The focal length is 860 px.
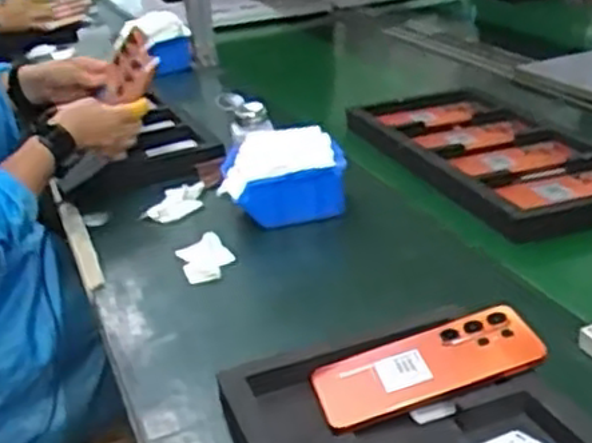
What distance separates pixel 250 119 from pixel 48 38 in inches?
42.61

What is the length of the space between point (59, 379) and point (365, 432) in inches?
27.02

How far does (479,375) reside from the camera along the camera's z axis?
2.089ft

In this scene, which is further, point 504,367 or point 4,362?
point 4,362

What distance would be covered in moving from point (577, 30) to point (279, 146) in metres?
1.255

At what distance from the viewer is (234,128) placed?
1066mm

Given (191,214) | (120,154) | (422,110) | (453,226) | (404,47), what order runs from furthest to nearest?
1. (404,47)
2. (422,110)
3. (120,154)
4. (191,214)
5. (453,226)

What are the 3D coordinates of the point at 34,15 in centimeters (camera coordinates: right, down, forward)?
(-57.6, -45.2, 192.9)

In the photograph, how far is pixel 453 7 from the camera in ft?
7.495

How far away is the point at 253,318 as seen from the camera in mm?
818

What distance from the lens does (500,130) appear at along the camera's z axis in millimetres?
1208

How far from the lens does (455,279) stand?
2.756 feet

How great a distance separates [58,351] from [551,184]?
0.682 m

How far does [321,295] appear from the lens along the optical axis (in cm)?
84.9

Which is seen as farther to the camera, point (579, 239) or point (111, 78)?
point (111, 78)

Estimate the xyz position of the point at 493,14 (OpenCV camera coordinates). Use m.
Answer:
(0.477, -0.499, 2.106)

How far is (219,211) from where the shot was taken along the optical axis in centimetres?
103.1

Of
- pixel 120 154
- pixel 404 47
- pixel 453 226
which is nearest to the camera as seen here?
pixel 453 226

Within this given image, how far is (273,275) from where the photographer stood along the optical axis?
0.899 m

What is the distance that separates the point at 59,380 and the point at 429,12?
149.1 centimetres

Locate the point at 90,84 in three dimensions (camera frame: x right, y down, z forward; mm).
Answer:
(-292, -193, 1239)

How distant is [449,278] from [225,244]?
256mm
